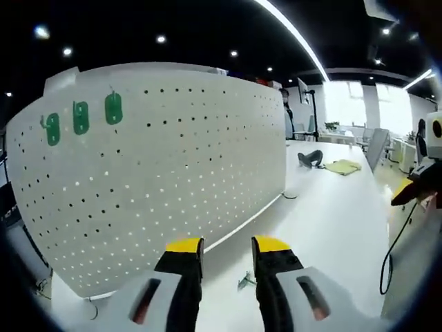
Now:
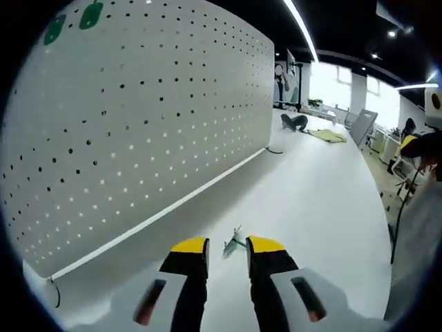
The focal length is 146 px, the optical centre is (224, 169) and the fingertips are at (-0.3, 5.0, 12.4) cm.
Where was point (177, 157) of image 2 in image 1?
[191, 214]
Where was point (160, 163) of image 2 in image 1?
[176, 220]
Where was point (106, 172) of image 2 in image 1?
[133, 227]
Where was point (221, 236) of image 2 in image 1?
[236, 276]
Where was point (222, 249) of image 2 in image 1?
[236, 285]
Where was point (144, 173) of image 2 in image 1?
[164, 228]
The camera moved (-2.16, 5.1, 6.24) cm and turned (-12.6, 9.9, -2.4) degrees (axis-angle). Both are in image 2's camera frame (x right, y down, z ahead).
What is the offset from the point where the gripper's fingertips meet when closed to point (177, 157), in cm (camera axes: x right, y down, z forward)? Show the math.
In image 1: (191, 214)
Lens distortion: too large to triangulate
Depth ≈ 21.7 cm
Right of the camera ≈ -7.3 cm
Down from the camera ≈ -1.8 cm
Offset = (right, down, depth) − fingertips = (-7.3, -1.8, 21.7) − (-0.3, 5.0, 12.4) = (-7.0, -6.8, 9.3) cm
If I closed now, would that point be between the fingertips? no
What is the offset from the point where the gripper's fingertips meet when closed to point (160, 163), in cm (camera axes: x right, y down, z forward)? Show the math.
In image 1: (176, 220)
Lens distortion: too large to triangulate
Depth ≈ 19.6 cm
Right of the camera ≈ -9.3 cm
Down from the camera ≈ -0.8 cm
Offset = (right, down, depth) − fingertips = (-9.3, -0.8, 19.6) − (-0.3, 5.0, 12.4) = (-9.0, -5.8, 7.2) cm
If I closed now, would that point be between the fingertips? no
